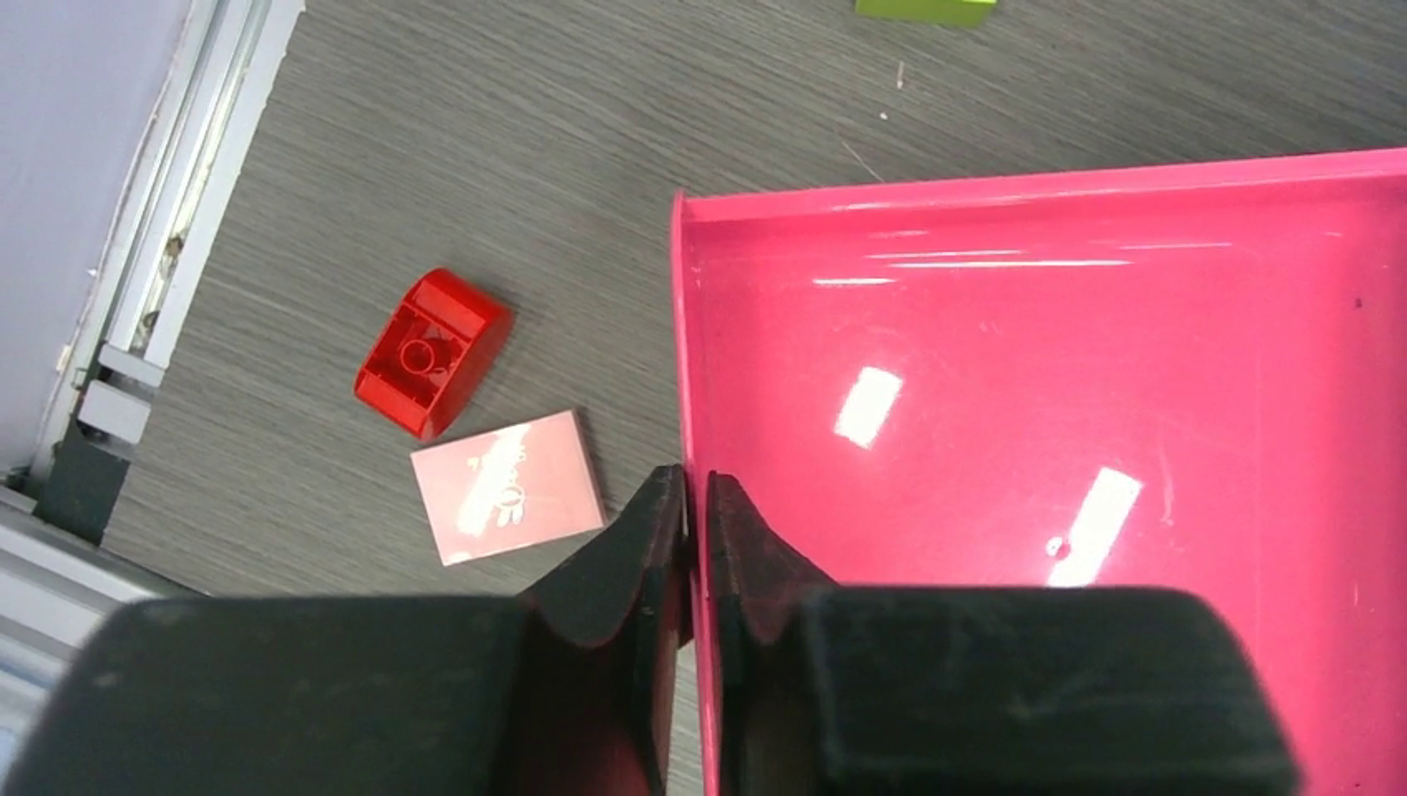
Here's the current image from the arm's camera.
**Question:** Please estimate the real-world length of the pale pink palette located at (510, 496), taking its longest visible dimension. Report lengths in inches. Roughly is fine.
**Answer:** approximately 3 inches

**Question:** How long is the red block from one end to the other, in inches? Roughly is fine.
**Answer:** approximately 2 inches

**Question:** What's the grasp width for the pale pink palette located at (510, 496), in inches? Roughly is fine.
**Answer:** approximately 2 inches

**Question:** check: width of the red block < 0.7 inches?
**Answer:** no

**Question:** How far is the pale pink palette located at (510, 496) to the red block located at (432, 355), in inches? Roughly is fine.
**Answer:** approximately 3 inches

